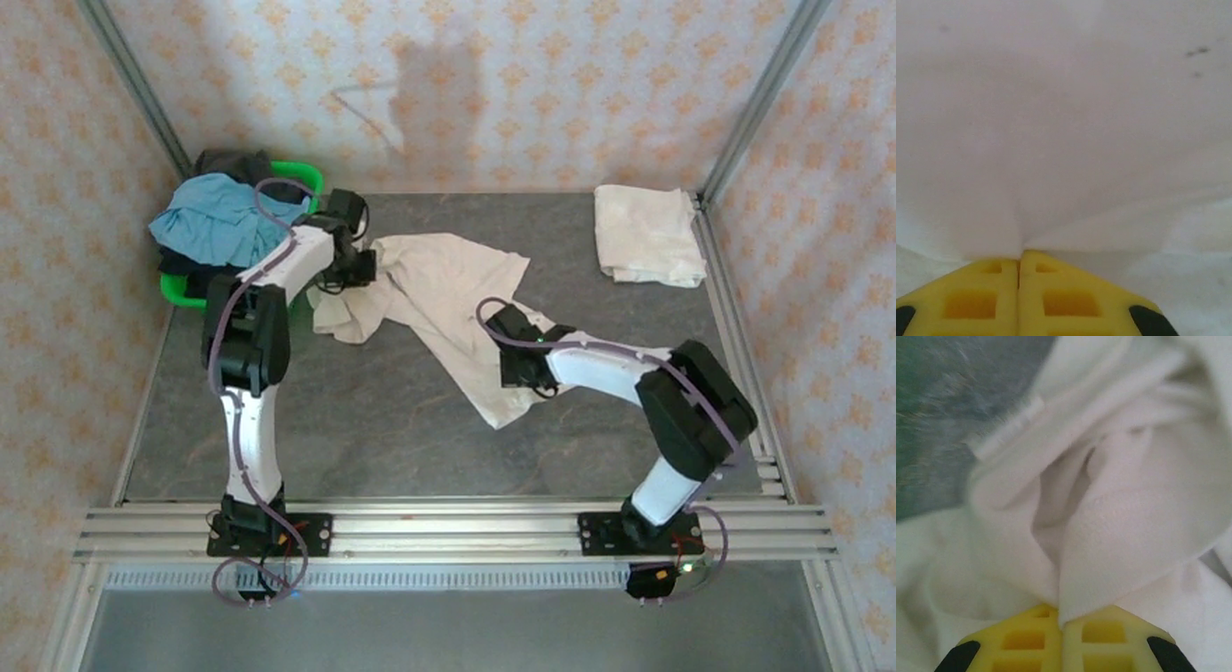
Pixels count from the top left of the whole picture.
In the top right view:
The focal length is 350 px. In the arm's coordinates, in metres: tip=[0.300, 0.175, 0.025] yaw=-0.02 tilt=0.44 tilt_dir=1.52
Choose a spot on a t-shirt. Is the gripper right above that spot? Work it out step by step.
T-shirt: at (999, 130)
Going straight down, the gripper lands at: (1021, 254)
Error right in the picture ≈ -0.007 m
Error up in the picture ≈ 0.037 m
Picture right, in the arm's axes = (cos(yaw), sin(yaw)) = (cos(-0.02), sin(-0.02)) = (1.000, -0.020)
Picture up, in the arm's axes = (-sin(yaw), cos(yaw)) = (0.020, 1.000)
Move = error right × picture right + error up × picture up = -0.007 × (1.000, -0.020) + 0.037 × (0.020, 1.000) = (-0.006, 0.037) m
Goal = tip + move = (0.300, 0.175) + (-0.006, 0.037) = (0.294, 0.212) m
Distance to move = √((-0.006)² + 0.037²) = 0.037 m
Lined up (within 0.02 m)? 0.037 ≥ 0.02, so no
